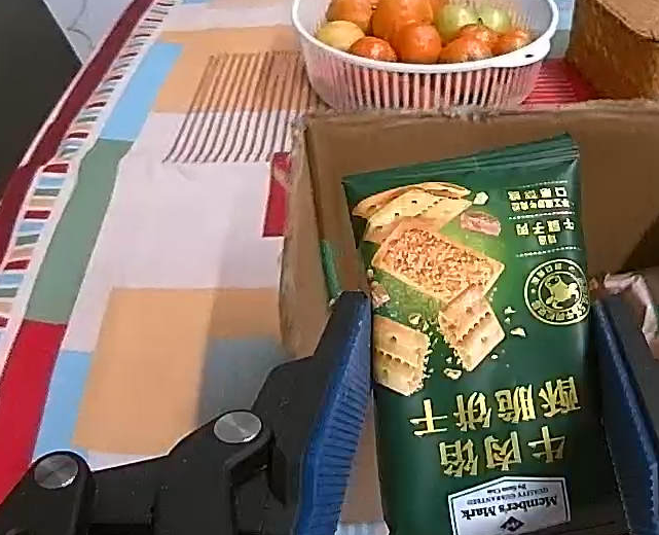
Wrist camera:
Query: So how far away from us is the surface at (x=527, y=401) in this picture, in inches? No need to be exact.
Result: 4 in
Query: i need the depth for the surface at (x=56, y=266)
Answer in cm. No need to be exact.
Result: 44 cm
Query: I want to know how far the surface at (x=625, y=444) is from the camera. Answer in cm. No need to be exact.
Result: 9 cm
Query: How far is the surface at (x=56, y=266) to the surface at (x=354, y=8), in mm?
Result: 376 mm
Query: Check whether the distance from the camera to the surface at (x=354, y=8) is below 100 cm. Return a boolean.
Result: true
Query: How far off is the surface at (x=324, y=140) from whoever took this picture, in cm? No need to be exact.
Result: 30 cm
